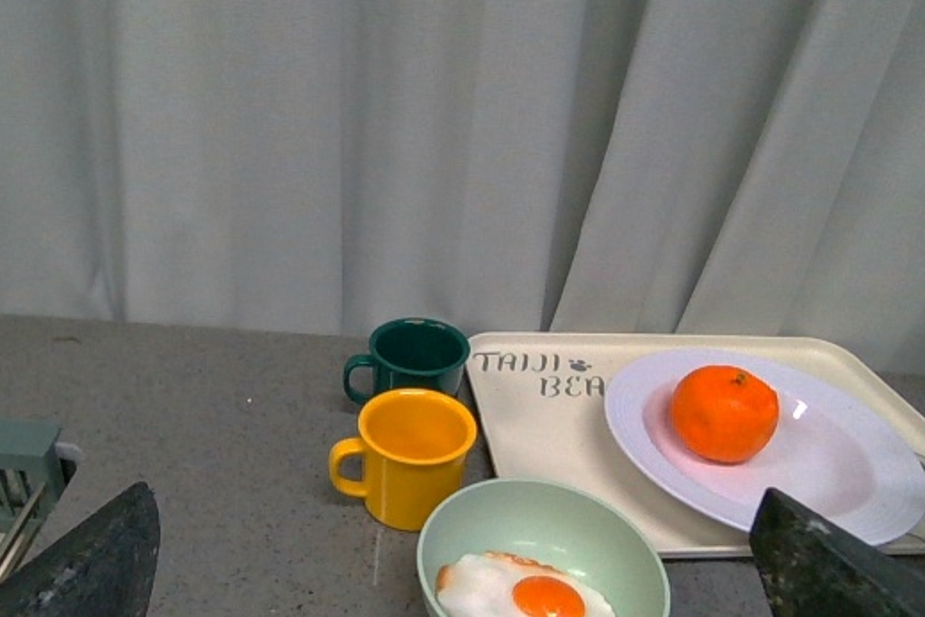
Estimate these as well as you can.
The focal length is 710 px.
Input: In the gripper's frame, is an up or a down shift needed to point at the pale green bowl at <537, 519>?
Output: down
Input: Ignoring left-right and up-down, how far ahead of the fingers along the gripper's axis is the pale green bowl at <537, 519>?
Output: ~0.257 meters
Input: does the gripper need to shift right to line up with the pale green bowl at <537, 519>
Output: yes
